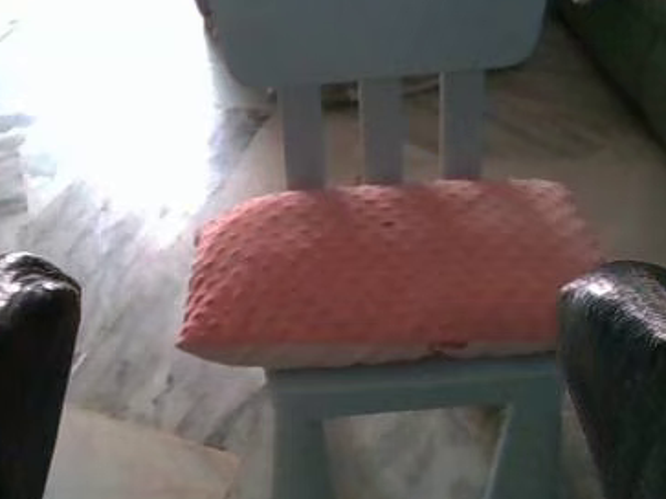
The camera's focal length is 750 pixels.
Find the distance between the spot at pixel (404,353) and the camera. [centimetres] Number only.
72.4

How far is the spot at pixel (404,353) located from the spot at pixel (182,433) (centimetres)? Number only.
46.7

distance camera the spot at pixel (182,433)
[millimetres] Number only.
1065

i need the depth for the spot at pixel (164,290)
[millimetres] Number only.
1309

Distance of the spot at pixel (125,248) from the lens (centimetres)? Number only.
140.4

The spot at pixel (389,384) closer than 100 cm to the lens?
yes

